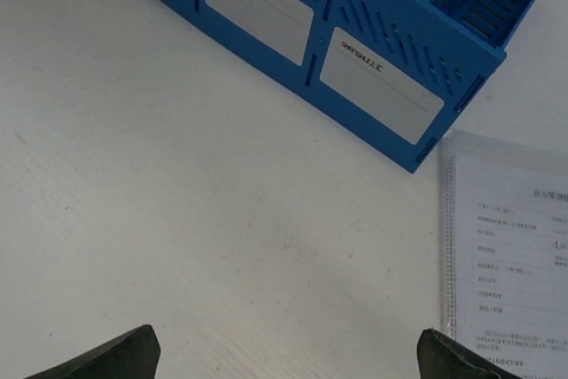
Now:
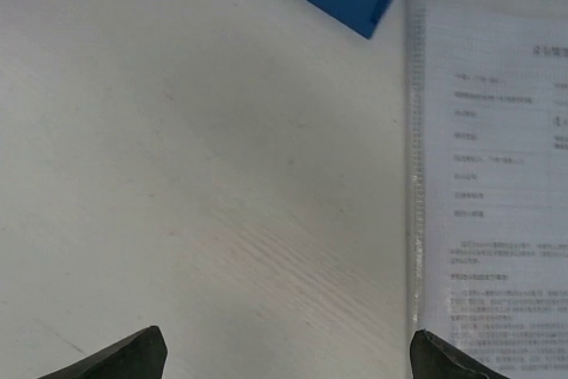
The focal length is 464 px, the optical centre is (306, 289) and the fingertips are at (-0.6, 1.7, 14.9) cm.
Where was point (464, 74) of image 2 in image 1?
[484, 204]
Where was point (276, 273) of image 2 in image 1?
[334, 342]
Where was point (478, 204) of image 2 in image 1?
[498, 302]
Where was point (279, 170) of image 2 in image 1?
[340, 261]
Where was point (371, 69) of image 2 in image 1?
[414, 194]
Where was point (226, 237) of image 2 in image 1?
[295, 310]
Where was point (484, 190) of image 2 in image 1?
[502, 292]
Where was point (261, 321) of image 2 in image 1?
out of view
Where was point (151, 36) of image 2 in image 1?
[252, 156]
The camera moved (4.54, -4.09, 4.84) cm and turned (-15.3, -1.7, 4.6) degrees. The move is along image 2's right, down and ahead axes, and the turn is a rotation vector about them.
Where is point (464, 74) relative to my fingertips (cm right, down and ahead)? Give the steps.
Match in image 1: (484, 204)
Lens distortion: small
Without the rotation = (484, 204) rotated by (15.3, 1.7, -4.6) degrees = (505, 47)
Disparity in x = 505 - 464 = 41 px
Pixels from centre = 505 - 306 = 199 px
Depth = (focal length × move right - pixels from centre × move ahead) / disparity = (464 × 4.54 - 199 × 4.84) / 41 = (2106.56 - 963.16) / 41 = 1143.4 / 41 = 27.9 cm
Right of the camera ≈ 9.7 cm
Down from the camera ≈ -13.1 cm
Offset = (right, down, depth) - fingertips = (9.7, -13.1, 27.9) - (-0.6, 1.7, 14.9) = (10.3, -14.8, 13.0) cm
Would the fingertips close on that exact spot? no
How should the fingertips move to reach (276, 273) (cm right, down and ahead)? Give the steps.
Match in image 1: (334, 342)
Lens distortion: small
Without the rotation = (334, 342) rotated by (15.3, 1.7, -4.6) degrees = (347, 214)
Disparity in x = 347 - 276 = 71 px
Pixels from centre = 347 - 306 = 41 px
Depth = (focal length × move right - pixels from centre × move ahead) / disparity = (464 × 4.54 - 41 × 4.84) / 71 = (2106.56 - 198.44) / 71 = 1908.12 / 71 = 26.9 cm
Right of the camera = (x - centre x) × depth / focal length = (276 - 306) × 26.9 / 464 = -1.7 cm
Down from the camera = (y - centre y) × depth / focal length = (273 - 289) × 26.9 / 464 = -0.9 cm
Offset = (right, down, depth) - fingertips = (-1.7, -0.9, 26.9) - (-0.6, 1.7, 14.9) = (-1.1, -2.6, 12.0) cm
Would the fingertips close on that exact spot? no
